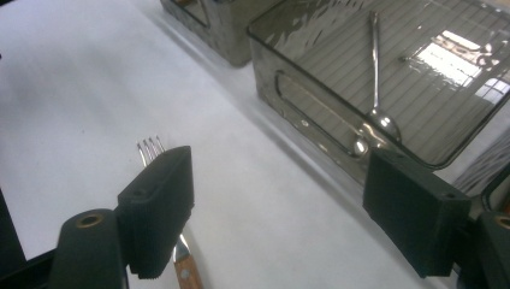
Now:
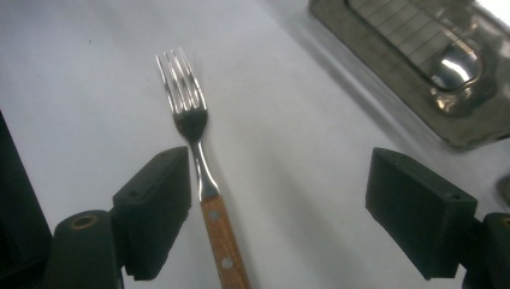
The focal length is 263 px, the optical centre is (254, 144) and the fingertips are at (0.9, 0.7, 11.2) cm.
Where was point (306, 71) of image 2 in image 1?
[258, 144]
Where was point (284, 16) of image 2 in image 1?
[240, 100]
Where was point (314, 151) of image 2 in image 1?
[268, 209]
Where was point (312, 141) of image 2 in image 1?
[266, 201]
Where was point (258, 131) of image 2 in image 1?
[221, 196]
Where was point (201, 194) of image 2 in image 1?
[175, 255]
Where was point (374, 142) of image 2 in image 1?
[316, 197]
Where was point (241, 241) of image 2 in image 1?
out of view
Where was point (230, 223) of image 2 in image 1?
[200, 278]
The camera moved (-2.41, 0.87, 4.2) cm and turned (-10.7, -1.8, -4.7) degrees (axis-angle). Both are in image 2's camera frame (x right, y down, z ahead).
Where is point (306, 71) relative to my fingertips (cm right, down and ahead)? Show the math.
Same point in image 1: (258, 144)
Lens distortion: small
With the camera's turn undone = (258, 144) rotated by (10.7, 1.8, 4.7) degrees = (268, 95)
Parallax in x = 268 - 306 = -38 px
Pixels from centre = 268 - 254 = 14 px
Depth = (focal length · move right - pixels from centre · move ahead) / parallax = (263 · (-2.41) - 14 · 4.2) / (-38) = (-633.83 - 58.8) / (-38) = -692.63 / (-38) = 18.2 cm
Right of the camera = (x - centre x) · depth / focal length = (306 - 254) · 18.2 / 263 = 3.6 cm
Down from the camera = (y - centre y) · depth / focal length = (71 - 144) · 18.2 / 263 = -5.1 cm
From the fingertips = (right, down, depth) - fingertips = (3.6, -5.1, 18.2) - (0.9, 0.7, 11.2) = (2.7, -5.8, 7.0) cm
Between the fingers? no
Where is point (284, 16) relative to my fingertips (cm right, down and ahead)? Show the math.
Same point in image 1: (240, 100)
Lens distortion: small
With the camera's turn undone = (240, 100) rotated by (10.7, 1.8, 4.7) degrees = (254, 47)
Parallax in y = 47 - 16 = 31 px
Pixels from centre = 47 - 144 = -97 px
Depth = (focal length · move down - pixels from centre · move ahead) / parallax = (263 · 0.87 - (-97) · 4.2) / 31 = (228.81 - (-407.4)) / 31 = 636.21 / 31 = 20.5 cm
Right of the camera = (x - centre x) · depth / focal length = (284 - 254) · 20.5 / 263 = 2.3 cm
Down from the camera = (y - centre y) · depth / focal length = (16 - 144) · 20.5 / 263 = -10.0 cm
From the fingertips = (right, down, depth) - fingertips = (2.3, -10.0, 20.5) - (0.9, 0.7, 11.2) = (1.4, -10.7, 9.3) cm
Between the fingers? no
